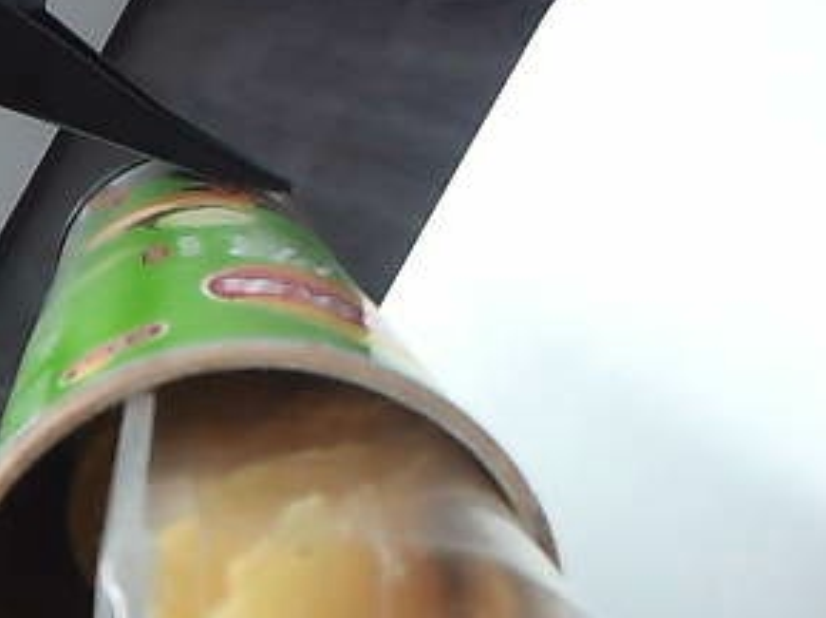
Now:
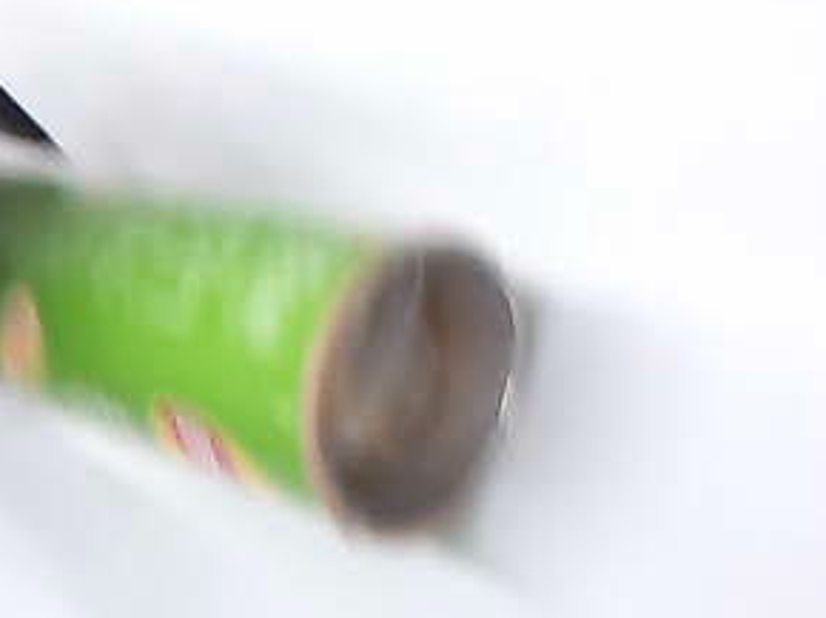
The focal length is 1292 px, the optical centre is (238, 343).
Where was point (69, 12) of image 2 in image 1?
[591, 258]
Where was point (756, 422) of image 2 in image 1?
out of view
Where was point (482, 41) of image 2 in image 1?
out of view
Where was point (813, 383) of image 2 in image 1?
out of view
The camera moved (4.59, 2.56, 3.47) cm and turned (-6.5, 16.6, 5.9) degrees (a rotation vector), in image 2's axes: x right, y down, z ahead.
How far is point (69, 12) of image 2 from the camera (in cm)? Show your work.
In image 1: (591, 258)
Lens distortion: small
With the camera's turn undone = (591, 258) rotated by (6.5, -16.6, -5.9) degrees = (193, 98)
Parallax in x = 193 - 69 = 124 px
Pixels from centre = 193 - 238 = -45 px
Depth = (focal length × move right - pixels from centre × move ahead) / parallax = (1292 × 4.59 - (-45) × 3.47) / 124 = (5930.28 - (-156.15)) / 124 = 6086.43 / 124 = 49.1 cm
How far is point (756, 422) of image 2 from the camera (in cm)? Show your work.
In image 1: out of view, so can't triangulate
Estimated depth ≈ 26.5 cm
